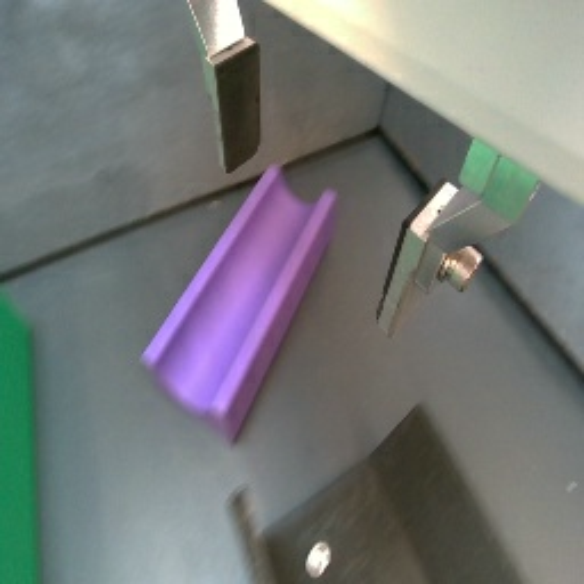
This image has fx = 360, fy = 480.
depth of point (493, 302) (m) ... 0.265
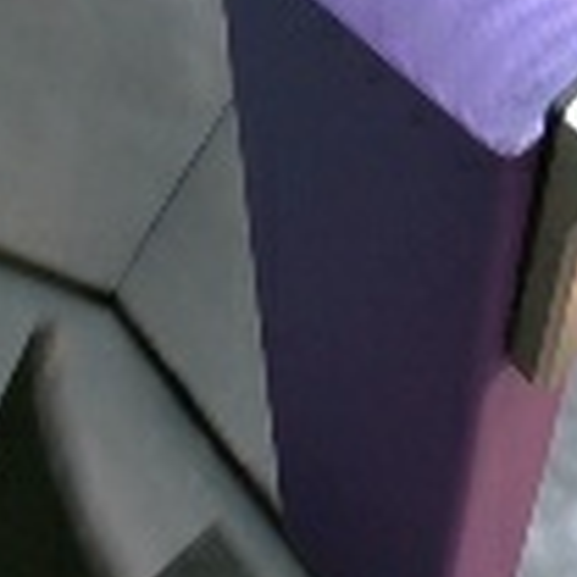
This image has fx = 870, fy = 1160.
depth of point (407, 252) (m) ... 0.129
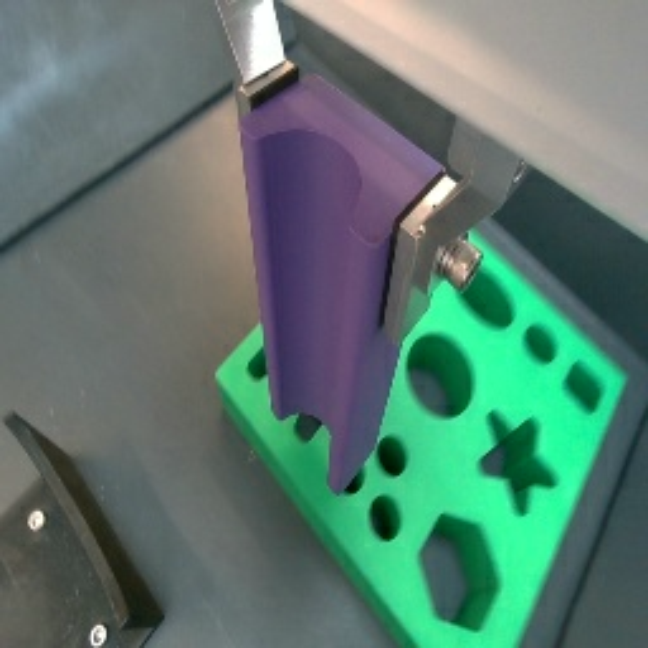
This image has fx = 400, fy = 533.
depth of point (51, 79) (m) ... 0.365
